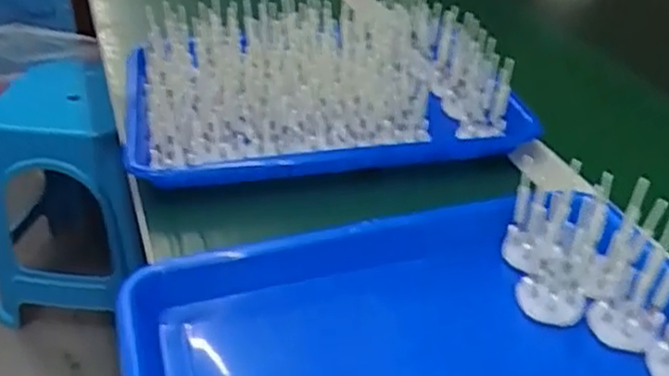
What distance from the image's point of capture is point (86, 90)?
142.5 cm

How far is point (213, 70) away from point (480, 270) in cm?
32.8

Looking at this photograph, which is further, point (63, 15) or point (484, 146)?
point (63, 15)

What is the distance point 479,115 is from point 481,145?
37mm

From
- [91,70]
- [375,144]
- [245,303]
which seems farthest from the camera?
[91,70]

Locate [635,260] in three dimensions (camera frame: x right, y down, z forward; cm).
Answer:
(17.9, 4.3, 42.5)

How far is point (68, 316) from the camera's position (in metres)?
1.48

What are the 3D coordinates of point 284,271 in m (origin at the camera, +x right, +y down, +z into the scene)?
(-0.032, 0.054, 0.458)

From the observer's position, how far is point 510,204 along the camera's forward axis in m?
0.49

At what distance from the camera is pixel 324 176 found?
1.858 ft

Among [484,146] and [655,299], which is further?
[484,146]

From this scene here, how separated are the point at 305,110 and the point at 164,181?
135mm

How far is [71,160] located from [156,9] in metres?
0.70

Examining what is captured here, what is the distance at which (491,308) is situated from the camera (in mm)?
484

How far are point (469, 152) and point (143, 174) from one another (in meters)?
0.26

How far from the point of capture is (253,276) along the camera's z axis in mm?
455

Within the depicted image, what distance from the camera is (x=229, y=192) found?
56.0 centimetres

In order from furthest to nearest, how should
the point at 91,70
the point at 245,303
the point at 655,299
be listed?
the point at 91,70 > the point at 245,303 > the point at 655,299

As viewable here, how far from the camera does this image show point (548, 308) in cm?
42.5

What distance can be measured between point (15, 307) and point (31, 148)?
1.139 feet

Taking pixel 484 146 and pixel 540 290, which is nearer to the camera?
pixel 540 290

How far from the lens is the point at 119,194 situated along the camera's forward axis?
1.31m

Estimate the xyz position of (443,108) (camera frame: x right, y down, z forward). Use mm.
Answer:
(103, -75, 677)
